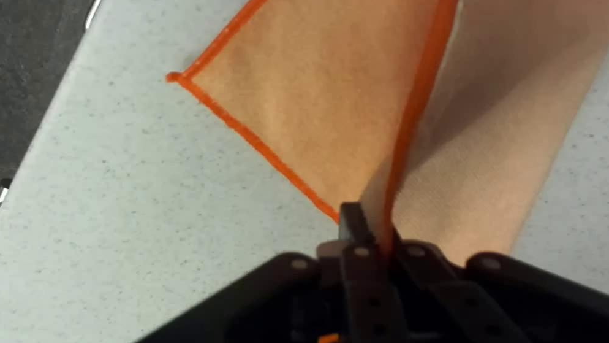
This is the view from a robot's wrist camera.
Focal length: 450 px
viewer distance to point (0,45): 42.0 in
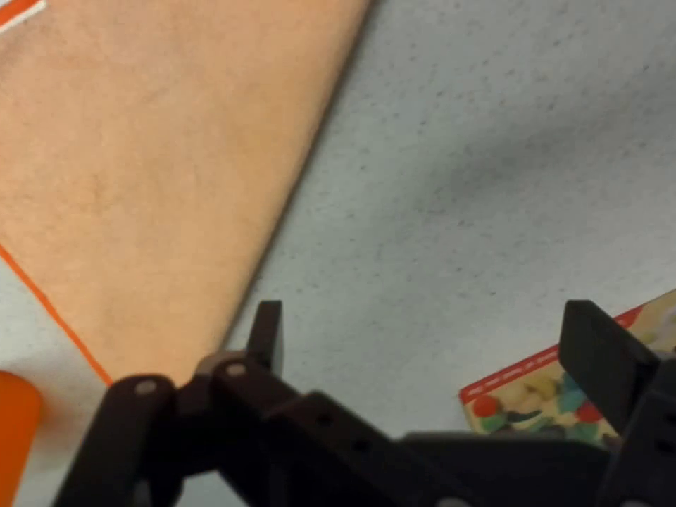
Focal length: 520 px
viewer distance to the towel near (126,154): 9.7 in
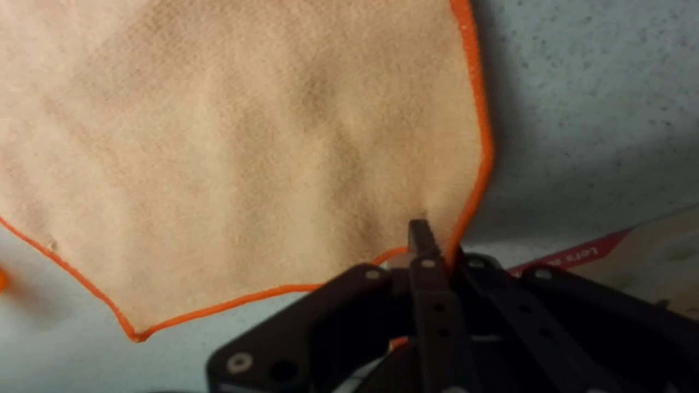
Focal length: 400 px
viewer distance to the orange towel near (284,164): 6.9 in
